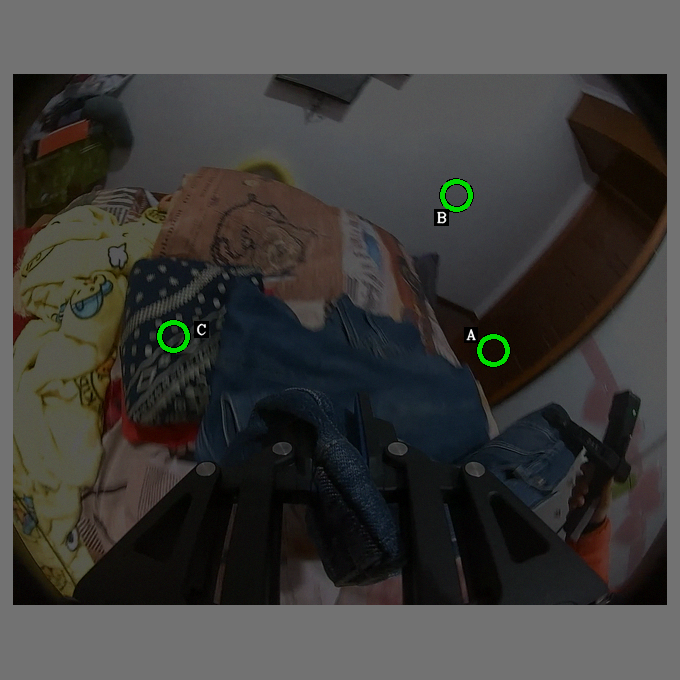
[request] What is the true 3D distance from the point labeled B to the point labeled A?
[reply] The actual distance between the point labeled B and the point labeled A is close to 132 cm.
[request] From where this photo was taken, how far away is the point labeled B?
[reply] The point labeled B has a depth from the camera of 127 cm.
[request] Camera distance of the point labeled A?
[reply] By my estimate, the point labeled A is 188 cm from the camera.
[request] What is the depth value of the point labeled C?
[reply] The camera's distance to the point labeled C comes out to 21 cm.
